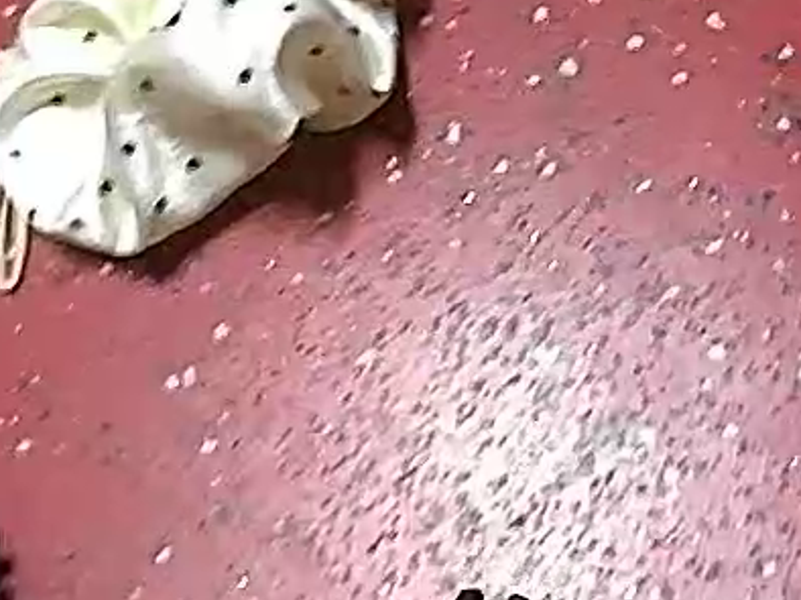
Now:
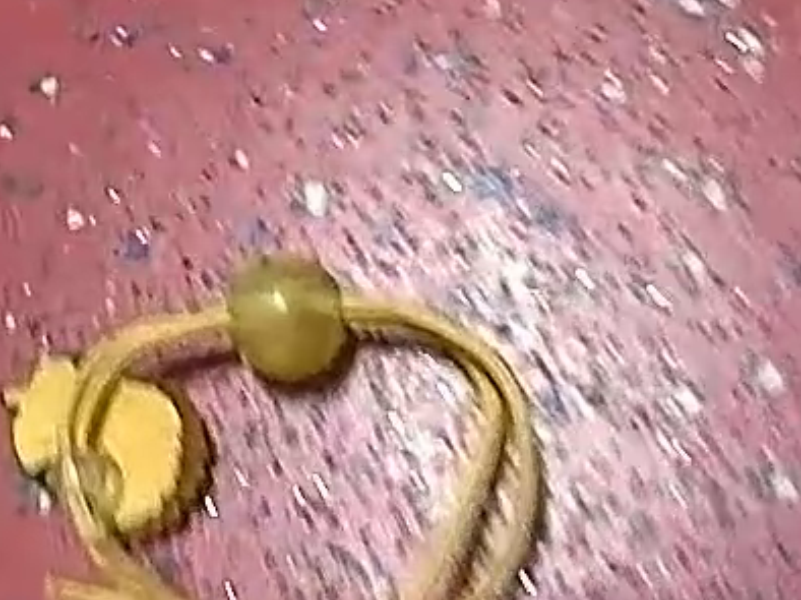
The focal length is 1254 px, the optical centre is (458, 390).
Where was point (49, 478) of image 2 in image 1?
out of view
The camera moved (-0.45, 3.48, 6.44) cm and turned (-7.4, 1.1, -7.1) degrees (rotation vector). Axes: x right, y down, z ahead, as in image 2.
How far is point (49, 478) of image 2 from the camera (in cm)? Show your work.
Same point in image 1: out of view, so can't triangulate
Estimated depth ≈ 14.2 cm
